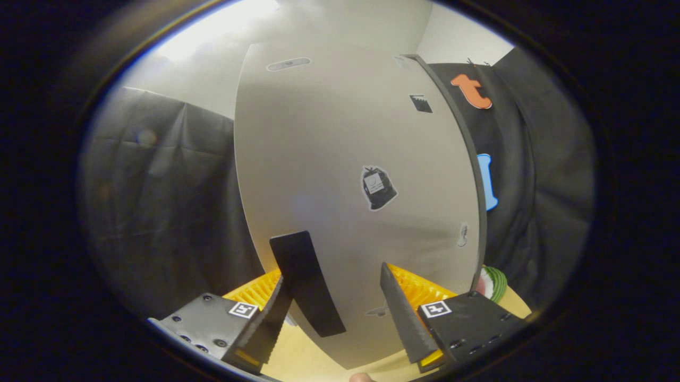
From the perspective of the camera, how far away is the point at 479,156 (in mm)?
623

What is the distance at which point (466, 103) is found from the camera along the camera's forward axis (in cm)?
57.8

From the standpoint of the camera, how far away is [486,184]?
0.63 m
